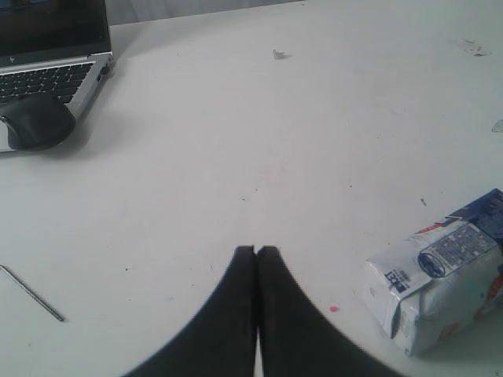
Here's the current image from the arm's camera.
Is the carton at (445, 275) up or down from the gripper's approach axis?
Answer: down
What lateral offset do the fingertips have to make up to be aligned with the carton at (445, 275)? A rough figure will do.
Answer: right 93 mm
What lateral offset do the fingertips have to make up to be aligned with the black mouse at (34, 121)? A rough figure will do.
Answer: left 220 mm
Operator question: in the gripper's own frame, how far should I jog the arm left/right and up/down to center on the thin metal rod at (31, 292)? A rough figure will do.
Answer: left 161 mm; down 111 mm
